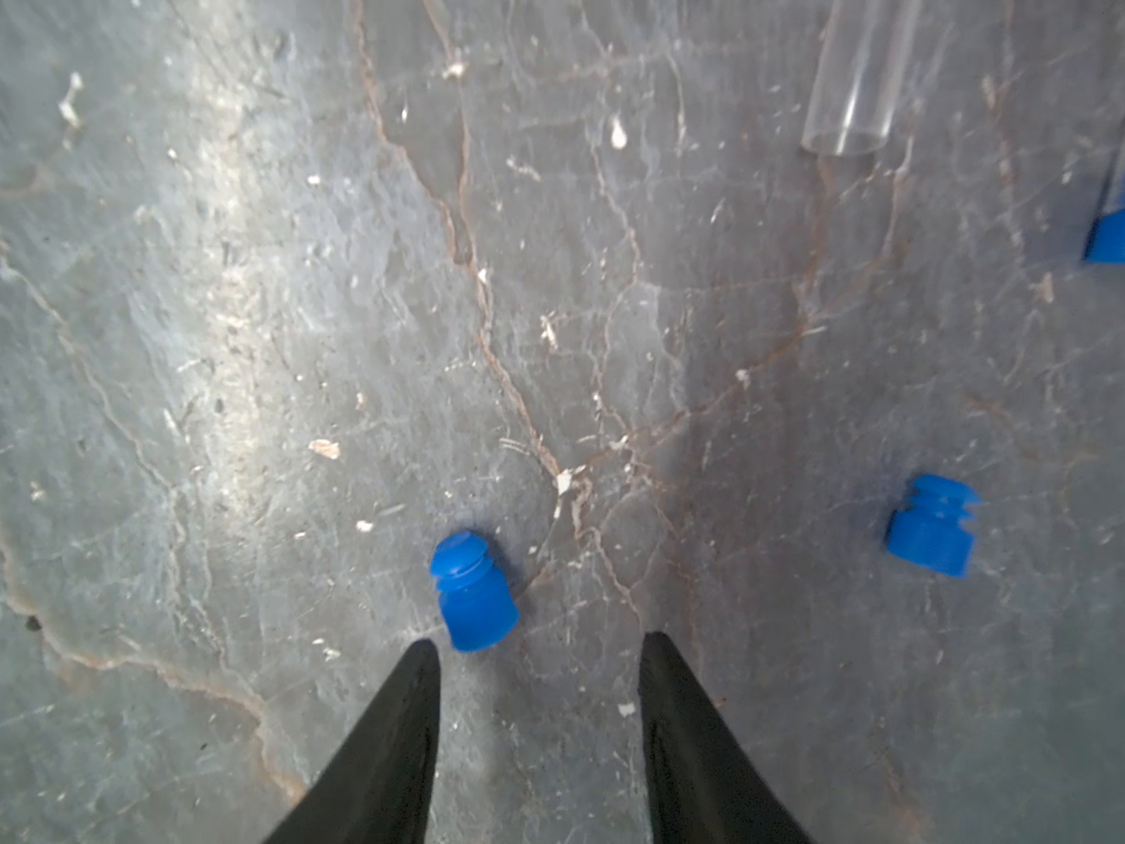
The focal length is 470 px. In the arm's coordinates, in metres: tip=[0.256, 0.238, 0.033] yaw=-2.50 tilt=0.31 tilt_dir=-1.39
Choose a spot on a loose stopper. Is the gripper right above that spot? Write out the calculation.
Loose stopper: pixel (474, 591)
Where the gripper would land: (522, 608)
Error right in the picture ≈ -0.011 m
Error up in the picture ≈ 0.010 m
Picture right, in the arm's axes = (cos(yaw), sin(yaw)) = (cos(-2.50), sin(-2.50)) = (-0.801, -0.598)
Picture up, in the arm's axes = (-sin(yaw), cos(yaw)) = (0.598, -0.801)
Move = error right · picture right + error up · picture up = -0.011 · (-0.801, -0.598) + 0.010 · (0.598, -0.801) = (0.015, -0.001) m
Goal = tip + move = (0.256, 0.238) + (0.015, -0.001) = (0.271, 0.237) m
Distance to move = √(0.015² + (-0.001)²) = 0.015 m
Lined up (within 0.02 m)? 0.015 < 0.02, so yes
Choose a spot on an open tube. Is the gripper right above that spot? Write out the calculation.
Open tube: pixel (848, 94)
Where the gripper would land: (522, 608)
Error right in the picture ≈ 0.069 m
Error up in the picture ≈ 0.111 m
Picture right, in the arm's axes = (cos(yaw), sin(yaw)) = (cos(-2.50), sin(-2.50)) = (-0.801, -0.598)
Picture up, in the arm's axes = (-sin(yaw), cos(yaw)) = (0.598, -0.801)
Move = error right · picture right + error up · picture up = 0.069 · (-0.801, -0.598) + 0.111 · (0.598, -0.801) = (0.011, -0.130) m
Goal = tip + move = (0.256, 0.238) + (0.011, -0.130) = (0.267, 0.108) m
Distance to move = √(0.011² + (-0.130)²) = 0.130 m
Lined up (within 0.02 m)? 0.130 ≥ 0.02, so no
